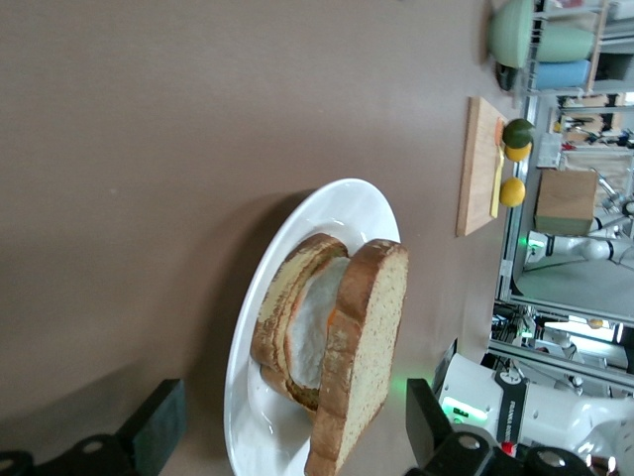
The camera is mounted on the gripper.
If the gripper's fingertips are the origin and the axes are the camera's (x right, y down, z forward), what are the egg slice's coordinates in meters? (0.002, -0.007, 0.074)
